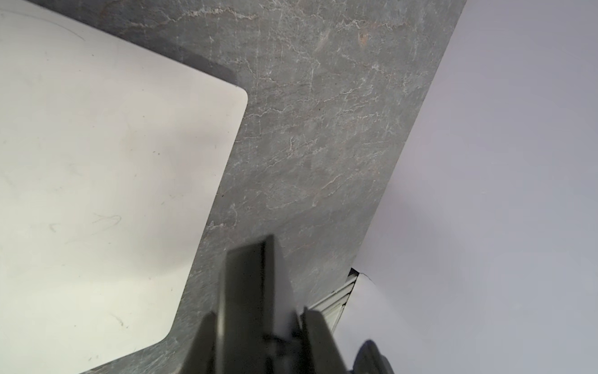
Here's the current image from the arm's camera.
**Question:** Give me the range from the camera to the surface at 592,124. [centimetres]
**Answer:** 53.0

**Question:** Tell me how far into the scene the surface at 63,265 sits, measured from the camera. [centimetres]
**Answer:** 16.1

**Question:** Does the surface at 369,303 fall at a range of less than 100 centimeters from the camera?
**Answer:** Yes

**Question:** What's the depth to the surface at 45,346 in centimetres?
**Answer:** 17.4

